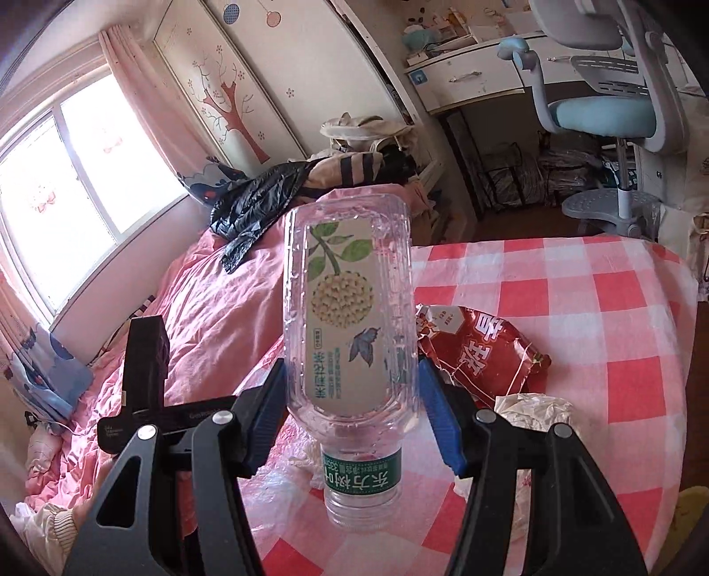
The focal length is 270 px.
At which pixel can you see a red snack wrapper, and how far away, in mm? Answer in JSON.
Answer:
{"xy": [483, 350], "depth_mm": 184}

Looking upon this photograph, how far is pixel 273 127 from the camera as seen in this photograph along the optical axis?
1010 mm

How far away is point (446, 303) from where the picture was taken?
261 millimetres

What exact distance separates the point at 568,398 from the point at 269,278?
17.02 inches

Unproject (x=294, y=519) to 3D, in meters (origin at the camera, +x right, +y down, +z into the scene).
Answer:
(-0.046, 0.168, 0.154)

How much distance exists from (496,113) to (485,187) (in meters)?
0.413

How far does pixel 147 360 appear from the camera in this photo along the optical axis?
15.2cm

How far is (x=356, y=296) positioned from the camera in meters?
0.107

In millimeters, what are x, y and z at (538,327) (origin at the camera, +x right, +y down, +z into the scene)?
(148, 23, 183)

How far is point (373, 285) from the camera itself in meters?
0.108

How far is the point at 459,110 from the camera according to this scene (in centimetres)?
97.6

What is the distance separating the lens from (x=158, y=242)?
106.4cm

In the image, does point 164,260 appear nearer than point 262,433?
No

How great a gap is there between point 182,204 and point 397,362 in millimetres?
1443

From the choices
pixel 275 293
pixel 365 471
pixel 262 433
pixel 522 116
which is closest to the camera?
pixel 262 433

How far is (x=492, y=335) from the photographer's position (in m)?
0.183

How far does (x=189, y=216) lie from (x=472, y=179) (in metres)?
1.322

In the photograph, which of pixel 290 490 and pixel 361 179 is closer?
pixel 290 490
